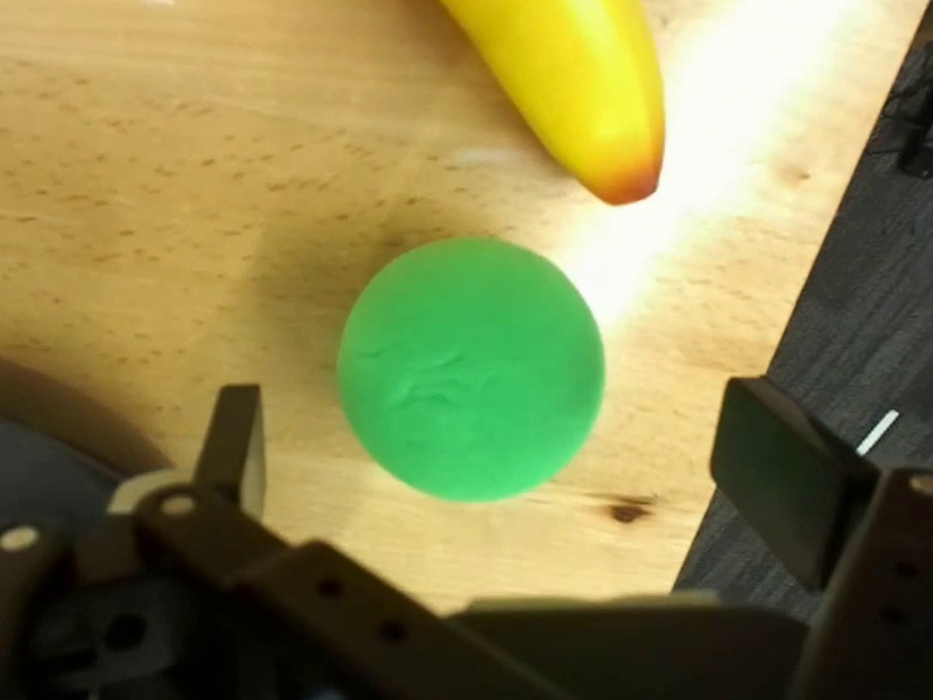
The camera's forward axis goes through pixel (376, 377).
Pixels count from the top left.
Write the position of the bright green round toy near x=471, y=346 relative to the camera as x, y, z, in mm, using the axes x right, y up, z backward. (19, 6, -164)
